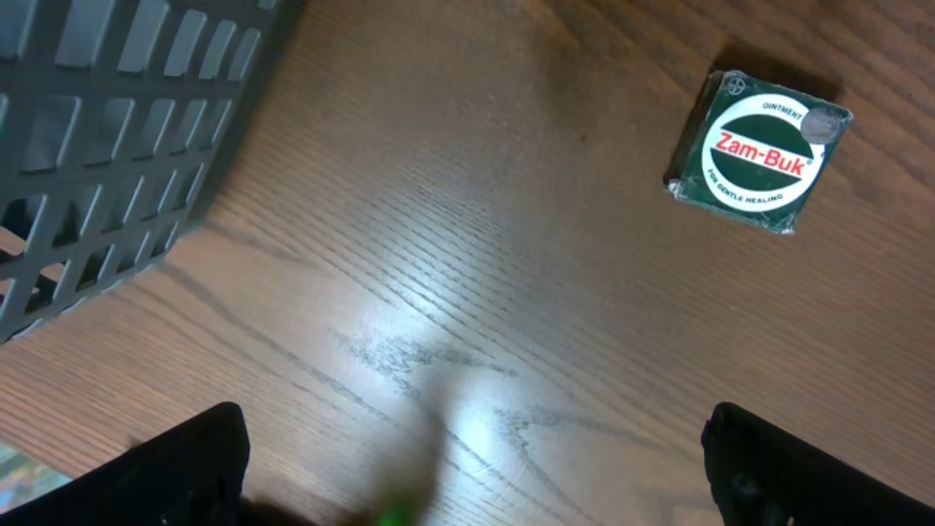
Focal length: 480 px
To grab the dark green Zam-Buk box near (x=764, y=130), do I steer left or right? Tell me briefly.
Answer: Right, no doubt.
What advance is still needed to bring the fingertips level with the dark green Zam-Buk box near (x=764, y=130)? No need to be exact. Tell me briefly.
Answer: 16 centimeters more.
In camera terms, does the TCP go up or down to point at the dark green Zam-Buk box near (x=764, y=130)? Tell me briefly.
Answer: Go up to aim at the dark green Zam-Buk box near (x=764, y=130).
